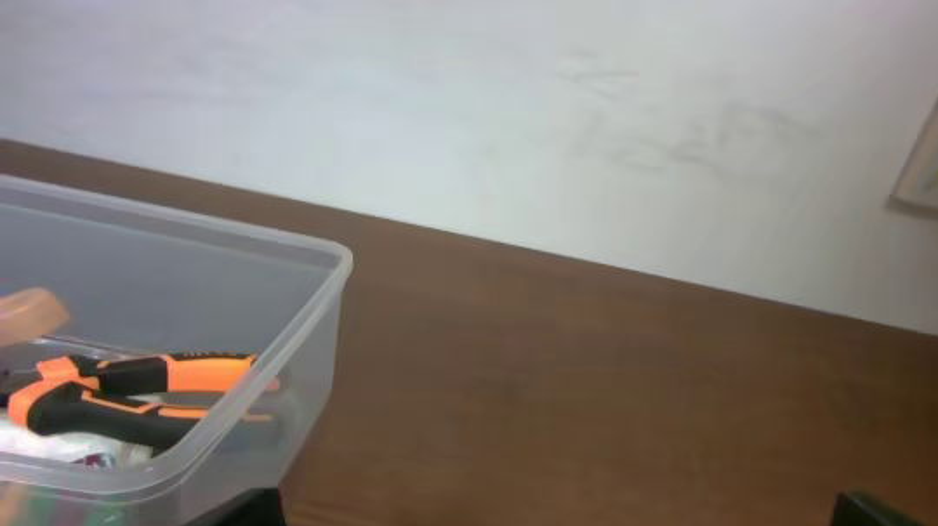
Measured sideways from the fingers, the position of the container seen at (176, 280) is 8.8 inches left.
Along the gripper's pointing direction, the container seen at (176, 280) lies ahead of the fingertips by 9.2 inches.
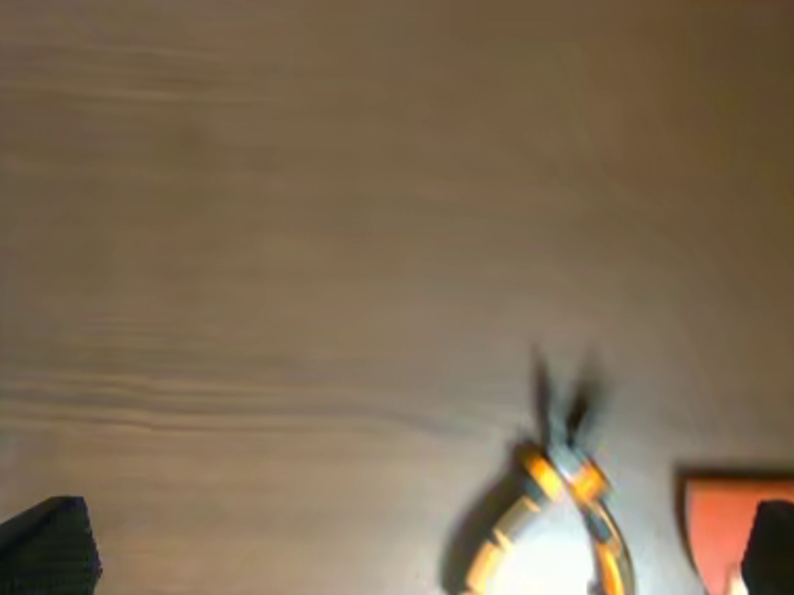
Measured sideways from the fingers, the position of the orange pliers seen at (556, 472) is 3.1 inches right.
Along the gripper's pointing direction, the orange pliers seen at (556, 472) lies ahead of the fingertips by 9.2 inches.
